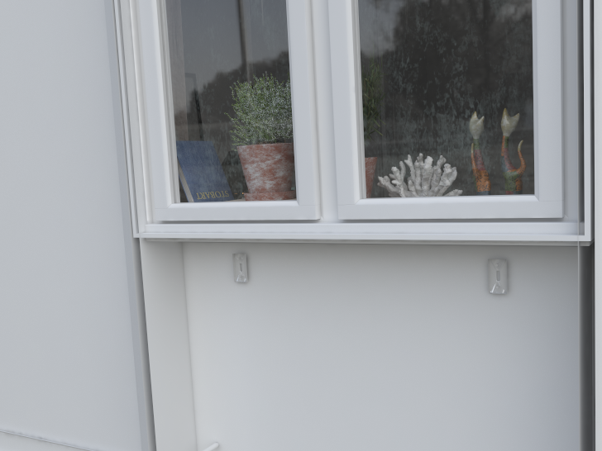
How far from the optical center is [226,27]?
1737 millimetres

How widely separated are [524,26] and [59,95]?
1373mm

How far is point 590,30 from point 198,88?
0.89 metres

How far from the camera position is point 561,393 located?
157 centimetres

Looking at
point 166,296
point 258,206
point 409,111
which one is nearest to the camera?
point 409,111

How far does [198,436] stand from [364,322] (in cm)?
65

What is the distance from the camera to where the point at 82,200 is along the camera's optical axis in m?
2.18

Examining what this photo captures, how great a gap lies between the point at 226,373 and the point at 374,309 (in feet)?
1.61

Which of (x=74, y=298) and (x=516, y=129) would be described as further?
(x=74, y=298)

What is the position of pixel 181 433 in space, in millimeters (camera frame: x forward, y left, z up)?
(2009, 332, -579)

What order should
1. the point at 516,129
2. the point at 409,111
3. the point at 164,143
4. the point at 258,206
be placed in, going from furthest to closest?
the point at 164,143
the point at 258,206
the point at 409,111
the point at 516,129

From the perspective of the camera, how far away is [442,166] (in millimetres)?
1525

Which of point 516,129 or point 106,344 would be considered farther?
point 106,344

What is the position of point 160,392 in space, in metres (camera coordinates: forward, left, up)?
(1.93, 0.38, -0.45)

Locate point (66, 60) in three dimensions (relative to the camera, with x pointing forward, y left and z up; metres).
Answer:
(2.15, 0.69, 0.49)

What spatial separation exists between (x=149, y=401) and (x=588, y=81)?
1.31 m

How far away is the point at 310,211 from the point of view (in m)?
1.66

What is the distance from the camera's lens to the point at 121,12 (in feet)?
5.94

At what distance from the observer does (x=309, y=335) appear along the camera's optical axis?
72.9 inches

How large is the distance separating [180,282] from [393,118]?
0.79 meters

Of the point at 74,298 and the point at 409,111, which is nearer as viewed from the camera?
the point at 409,111

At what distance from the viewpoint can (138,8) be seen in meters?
1.86

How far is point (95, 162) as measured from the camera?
214 cm
